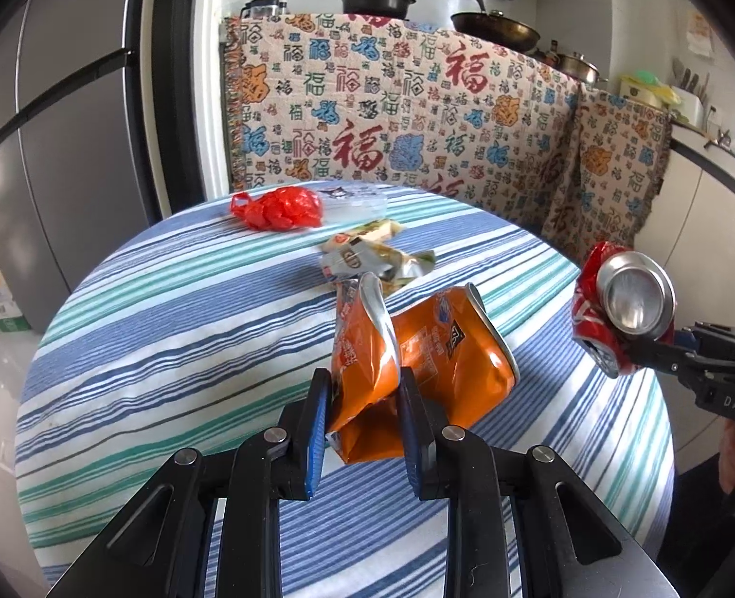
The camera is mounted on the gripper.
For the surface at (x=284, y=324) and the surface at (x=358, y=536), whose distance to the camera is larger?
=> the surface at (x=284, y=324)
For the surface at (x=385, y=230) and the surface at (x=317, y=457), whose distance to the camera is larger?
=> the surface at (x=385, y=230)
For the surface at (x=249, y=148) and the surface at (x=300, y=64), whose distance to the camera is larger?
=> the surface at (x=249, y=148)
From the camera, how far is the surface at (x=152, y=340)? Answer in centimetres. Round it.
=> 20 cm
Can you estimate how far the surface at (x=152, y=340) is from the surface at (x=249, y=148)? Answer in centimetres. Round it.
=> 53 cm
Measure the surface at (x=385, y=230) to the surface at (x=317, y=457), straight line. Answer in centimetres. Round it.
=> 29 cm
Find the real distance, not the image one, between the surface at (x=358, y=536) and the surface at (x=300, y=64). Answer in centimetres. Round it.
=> 72 cm
